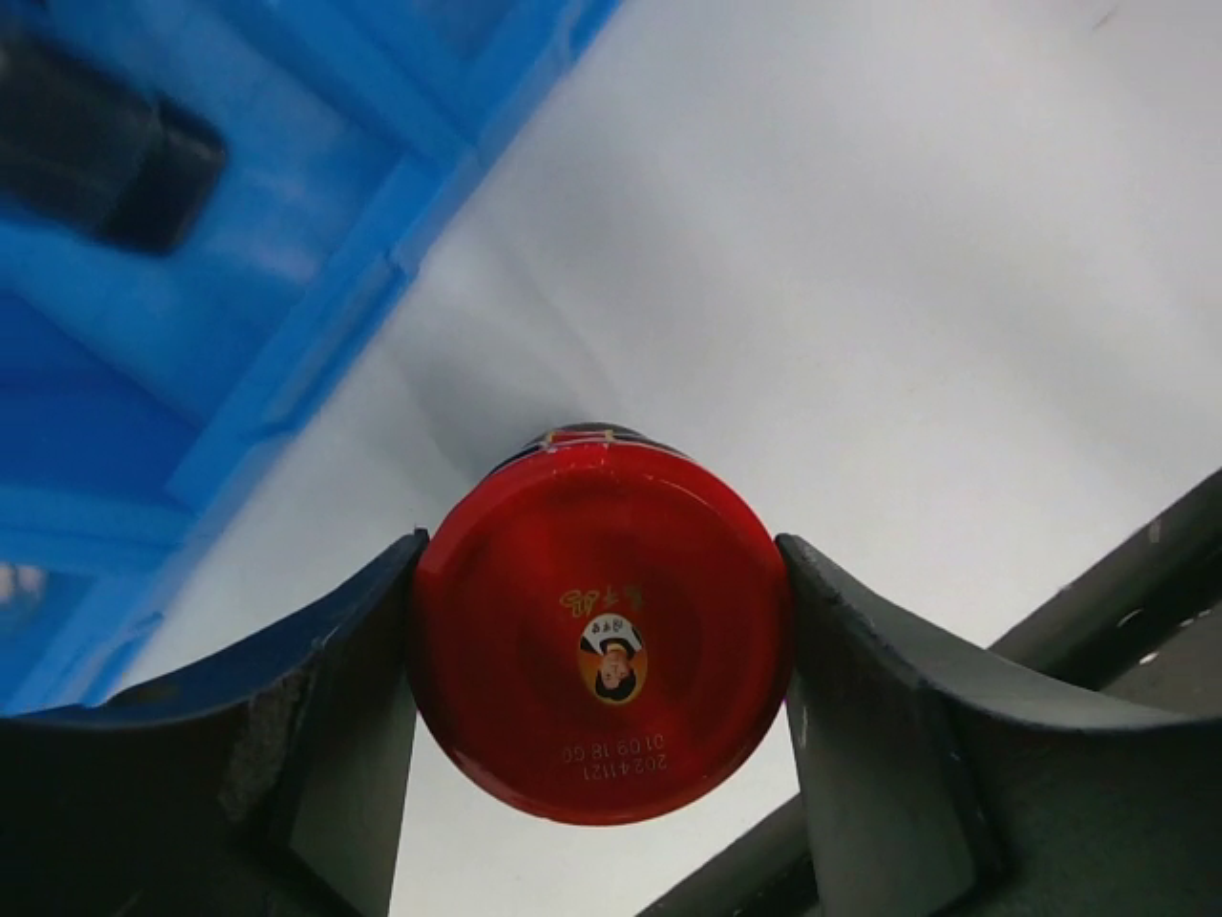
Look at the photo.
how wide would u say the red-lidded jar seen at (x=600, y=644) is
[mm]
64 mm wide.

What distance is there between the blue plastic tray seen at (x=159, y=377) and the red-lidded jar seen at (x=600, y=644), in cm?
About 23.4 cm, straight-line.

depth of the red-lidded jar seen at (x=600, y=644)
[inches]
The camera is 4.8 in from the red-lidded jar seen at (x=600, y=644).

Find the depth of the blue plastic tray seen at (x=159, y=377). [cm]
The depth is 27.4 cm.

